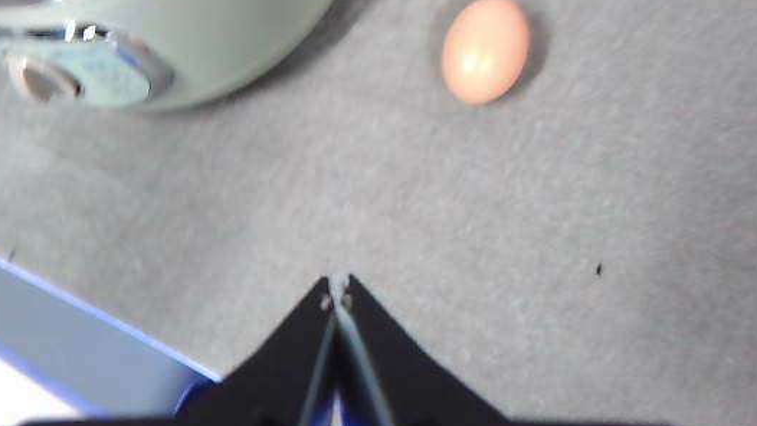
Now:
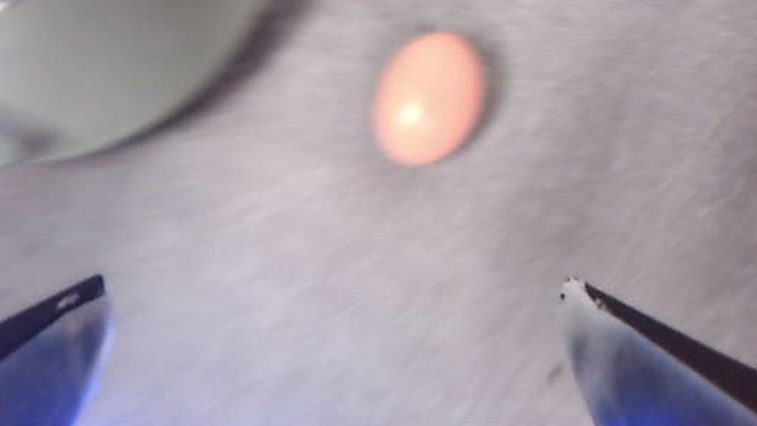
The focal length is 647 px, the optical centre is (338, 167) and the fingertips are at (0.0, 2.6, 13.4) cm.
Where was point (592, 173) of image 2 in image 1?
[626, 110]
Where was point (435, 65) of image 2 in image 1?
[491, 21]
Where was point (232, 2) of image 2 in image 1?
out of view
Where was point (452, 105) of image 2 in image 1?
[506, 56]
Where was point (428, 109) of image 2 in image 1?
[486, 59]
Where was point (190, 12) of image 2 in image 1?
out of view
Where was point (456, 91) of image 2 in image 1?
[510, 45]
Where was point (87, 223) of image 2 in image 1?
[194, 164]
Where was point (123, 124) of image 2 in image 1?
[228, 73]
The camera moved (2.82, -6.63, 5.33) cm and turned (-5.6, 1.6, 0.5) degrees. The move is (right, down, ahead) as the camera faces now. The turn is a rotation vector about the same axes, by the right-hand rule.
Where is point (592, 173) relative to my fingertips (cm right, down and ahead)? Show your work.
Match in image 1: (626, 110)
Lens distortion: small
With the camera's turn undone = (626, 110) rotated by (5.6, -1.6, -0.5) degrees = (608, 44)
Shift in y = 44 - 173 = -129 px
Pixels from centre = 44 - 167 = -123 px
Depth = (focal length · move down - pixels from centre · move ahead) / shift = (647 · (-6.63) - (-123) · 5.33) / (-129) = (-4289.61 - (-655.59)) / (-129) = -3634.02 / (-129) = 28.2 cm
Right of the camera = (x - centre x) · depth / focal length = (592 - 338) · 28.2 / 647 = 11.1 cm
Down from the camera = (y - centre y) · depth / focal length = (173 - 167) · 28.2 / 647 = 0.3 cm
Offset = (right, down, depth) - fingertips = (11.1, 0.3, 28.2) - (0.0, 2.6, 13.4) = (11.1, -2.3, 14.8) cm
If I closed now, would that point be between the fingertips? no
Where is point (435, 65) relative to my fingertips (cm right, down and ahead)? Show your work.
Match in image 1: (491, 21)
Lens distortion: small
With the camera's turn undone = (491, 21) rotated by (5.6, -1.6, -0.5) degrees = (474, -47)
Shift in y = -47 - 65 = -112 px
Pixels from centre = -47 - 167 = -214 px
Depth = (focal length · move down - pixels from centre · move ahead) / shift = (647 · (-6.63) - (-214) · 5.33) / (-112) = (-4289.61 - (-1140.62)) / (-112) = -3148.99 / (-112) = 28.1 cm
Right of the camera = (x - centre x) · depth / focal length = (435 - 338) · 28.1 / 647 = 4.2 cm
Down from the camera = (y - centre y) · depth / focal length = (65 - 167) · 28.1 / 647 = -4.4 cm
Offset = (right, down, depth) - fingertips = (4.2, -4.4, 28.1) - (0.0, 2.6, 13.4) = (4.2, -7.0, 14.7) cm
If I closed now, would that point be between the fingertips? no
